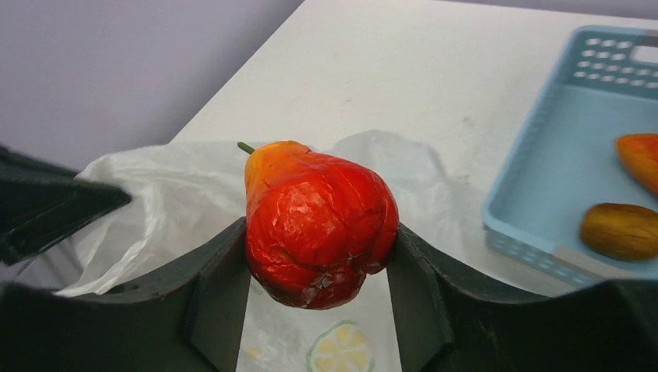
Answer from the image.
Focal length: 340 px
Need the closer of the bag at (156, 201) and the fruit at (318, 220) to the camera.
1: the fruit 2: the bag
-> 1
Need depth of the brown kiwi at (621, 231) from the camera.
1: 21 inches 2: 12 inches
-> 2
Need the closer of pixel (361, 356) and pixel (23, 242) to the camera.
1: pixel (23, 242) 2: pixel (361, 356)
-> 1
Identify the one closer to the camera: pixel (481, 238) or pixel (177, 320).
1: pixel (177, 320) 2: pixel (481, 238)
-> 1
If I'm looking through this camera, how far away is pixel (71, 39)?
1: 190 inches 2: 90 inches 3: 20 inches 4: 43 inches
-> 3
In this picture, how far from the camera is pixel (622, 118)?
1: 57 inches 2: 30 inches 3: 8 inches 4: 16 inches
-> 4
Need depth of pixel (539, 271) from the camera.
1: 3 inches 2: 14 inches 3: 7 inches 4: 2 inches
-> 2
